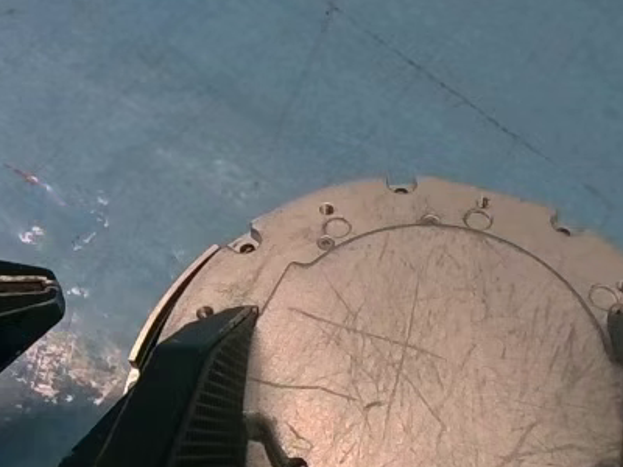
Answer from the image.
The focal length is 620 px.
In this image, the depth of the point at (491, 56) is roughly 8.4 in.
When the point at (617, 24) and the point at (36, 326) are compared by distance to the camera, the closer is the point at (36, 326).
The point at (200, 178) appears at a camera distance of 7.4 in.
